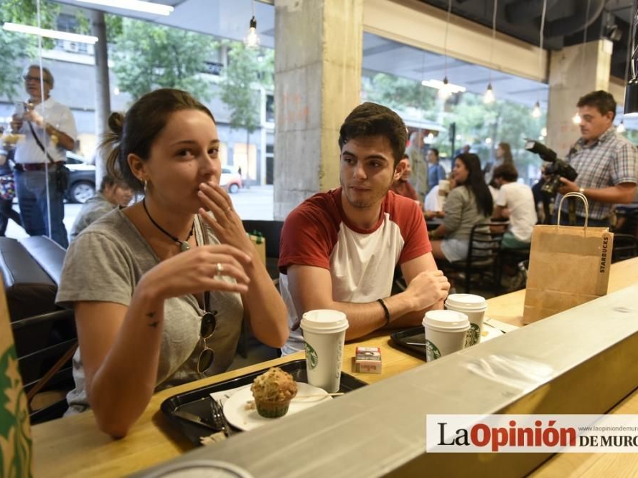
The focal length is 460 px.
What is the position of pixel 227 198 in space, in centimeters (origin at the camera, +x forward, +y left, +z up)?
(118, 23, 10)

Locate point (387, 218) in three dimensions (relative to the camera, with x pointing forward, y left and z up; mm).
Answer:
(1801, -270, 79)

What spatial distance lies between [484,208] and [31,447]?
4.26m

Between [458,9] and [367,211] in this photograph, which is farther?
[458,9]

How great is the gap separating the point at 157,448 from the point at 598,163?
3.21 meters

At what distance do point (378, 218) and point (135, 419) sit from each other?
1.15 metres

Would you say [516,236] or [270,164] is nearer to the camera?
[516,236]

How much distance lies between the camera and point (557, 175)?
293 centimetres

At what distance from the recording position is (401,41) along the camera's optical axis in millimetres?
6230

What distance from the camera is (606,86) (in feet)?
27.2

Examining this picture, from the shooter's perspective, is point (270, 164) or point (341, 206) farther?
point (270, 164)

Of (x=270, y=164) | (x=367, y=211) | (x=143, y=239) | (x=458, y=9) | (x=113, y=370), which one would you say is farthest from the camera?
(x=458, y=9)

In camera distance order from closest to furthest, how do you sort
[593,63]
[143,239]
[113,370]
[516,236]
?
1. [113,370]
2. [143,239]
3. [516,236]
4. [593,63]

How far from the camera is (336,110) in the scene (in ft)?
15.4

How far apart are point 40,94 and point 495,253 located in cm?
446

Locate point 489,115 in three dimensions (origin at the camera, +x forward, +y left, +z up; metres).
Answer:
(10.48, -3.91, 2.84)

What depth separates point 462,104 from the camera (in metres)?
9.46

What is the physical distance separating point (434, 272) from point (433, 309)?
0.44ft

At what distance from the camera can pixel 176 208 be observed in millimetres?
1260

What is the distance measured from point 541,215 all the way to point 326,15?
13.1ft

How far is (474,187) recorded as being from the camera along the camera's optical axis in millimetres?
4352

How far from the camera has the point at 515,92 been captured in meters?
9.78

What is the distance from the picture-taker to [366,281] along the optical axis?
1750mm
